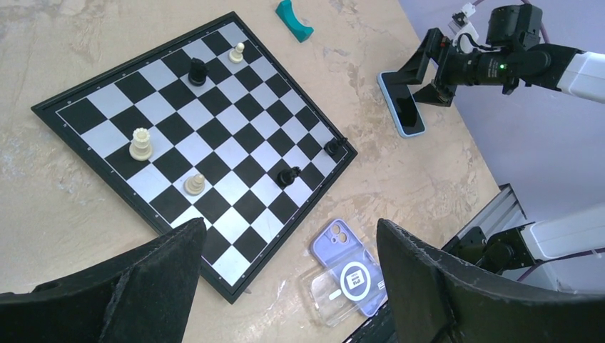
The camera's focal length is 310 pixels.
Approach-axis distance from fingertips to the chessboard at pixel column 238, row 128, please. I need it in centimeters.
Roughly 26.3 centimetres
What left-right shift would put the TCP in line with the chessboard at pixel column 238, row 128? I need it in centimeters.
9.0 centimetres to the left
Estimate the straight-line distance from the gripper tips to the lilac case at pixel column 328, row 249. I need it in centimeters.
Roughly 34.4 centimetres
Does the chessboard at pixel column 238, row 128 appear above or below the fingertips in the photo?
Above
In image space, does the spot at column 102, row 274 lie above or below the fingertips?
Below
